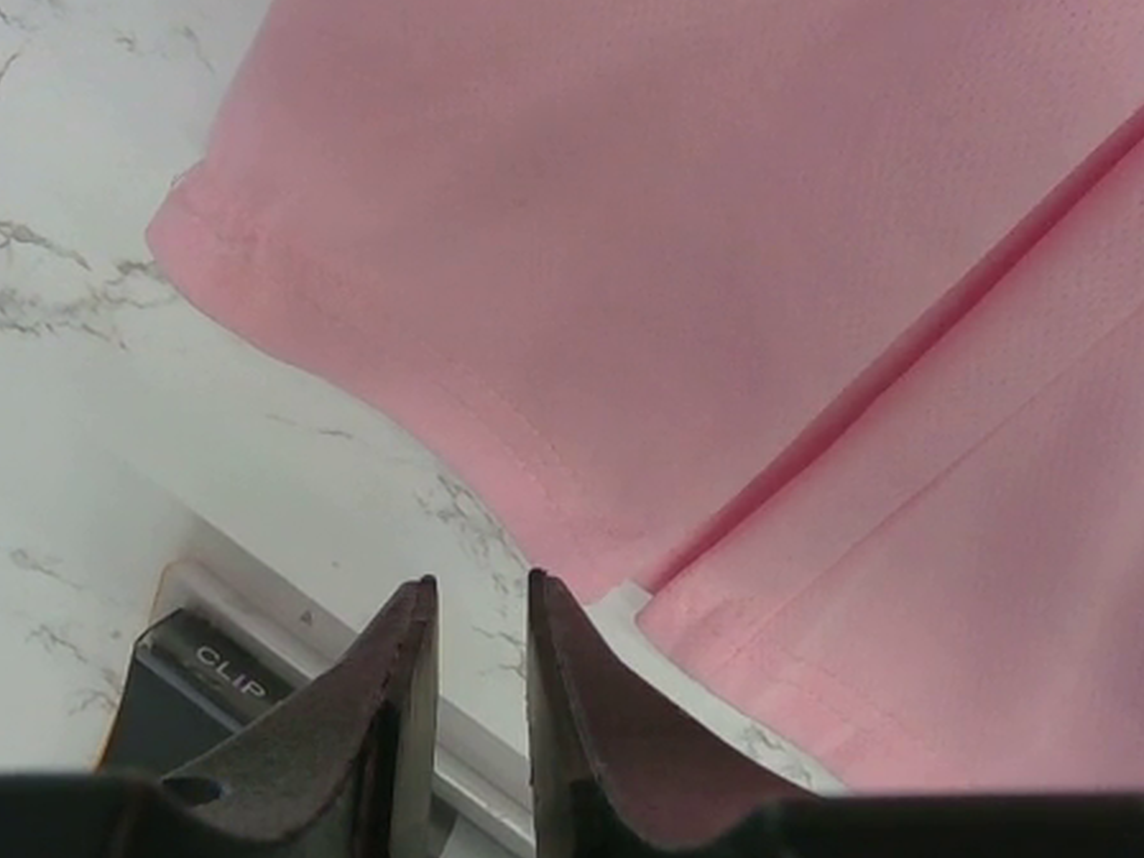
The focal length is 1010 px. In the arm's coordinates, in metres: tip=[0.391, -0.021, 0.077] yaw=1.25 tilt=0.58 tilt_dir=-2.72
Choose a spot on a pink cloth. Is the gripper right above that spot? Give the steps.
Pink cloth: at (808, 225)
Spot straight below the gripper: (595, 453)
Error right in the picture ≈ 0.033 m
Error up in the picture ≈ 0.046 m
Picture right, in the arm's axes = (cos(yaw), sin(yaw)) = (cos(1.25), sin(1.25)) = (0.315, 0.949)
Picture up, in the arm's axes = (-sin(yaw), cos(yaw)) = (-0.949, 0.315)
Move = error right × picture right + error up × picture up = 0.033 × (0.315, 0.949) + 0.046 × (-0.949, 0.315) = (-0.033, 0.046) m
Target = tip + move = (0.391, -0.021) + (-0.033, 0.046) = (0.358, 0.025) m
Distance to move = √((-0.033)² + 0.046²) = 0.057 m
Lined up (within 0.02 m)? 0.057 ≥ 0.02, so no
